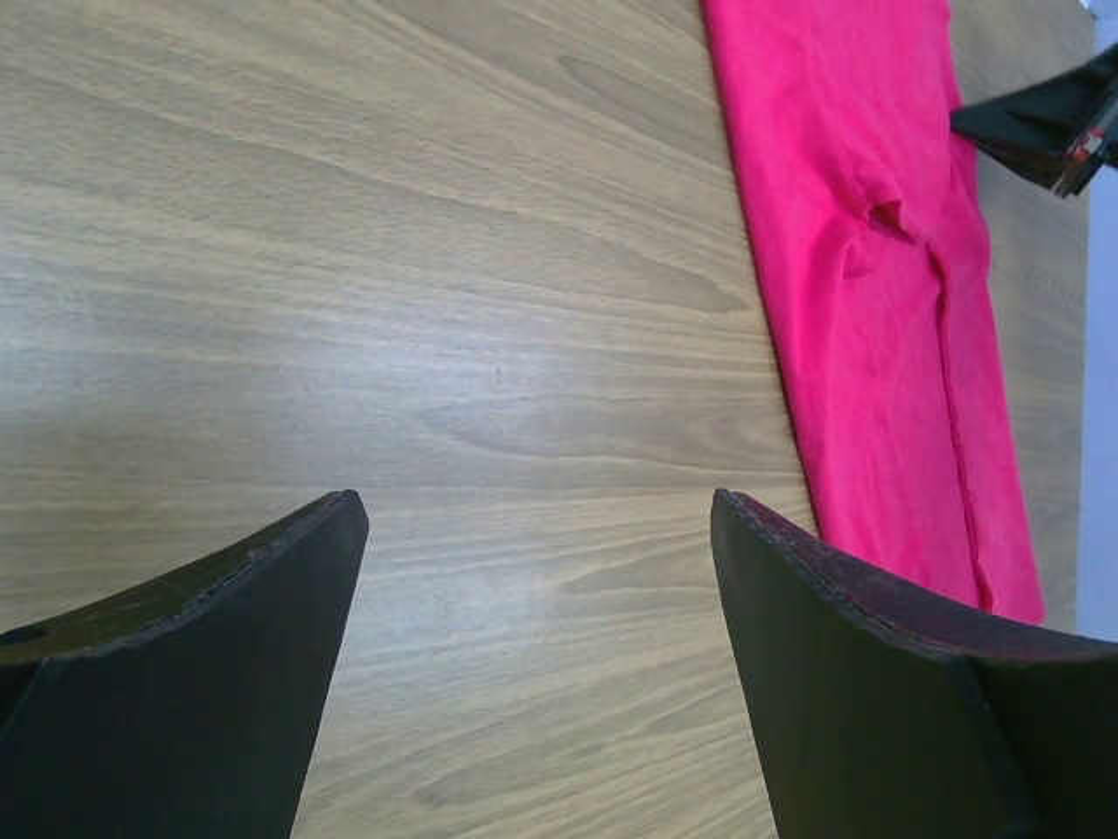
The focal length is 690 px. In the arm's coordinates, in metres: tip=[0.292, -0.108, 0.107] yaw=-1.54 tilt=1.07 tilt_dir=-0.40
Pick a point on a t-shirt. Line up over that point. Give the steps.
T-shirt: pixel (874, 264)
Where the gripper would land: (366, 487)
Offset right in the picture ≈ 0.323 m
Offset up in the picture ≈ 0.126 m
Picture right, in the arm's axes = (cos(yaw), sin(yaw)) = (cos(-1.54), sin(-1.54)) = (0.031, -1.000)
Picture up, in the arm's axes = (-sin(yaw), cos(yaw)) = (1.000, 0.031)
Move = offset right · picture right + offset up · picture up = 0.323 · (0.031, -1.000) + 0.126 · (1.000, 0.031) = (0.136, -0.319) m
New position = tip + move = (0.292, -0.108) + (0.136, -0.319) = (0.428, -0.427) m
Distance to move = √(0.136² + (-0.319)²) = 0.347 m
Already lined up (within 0.02 m)? 0.347 ≥ 0.02, so no
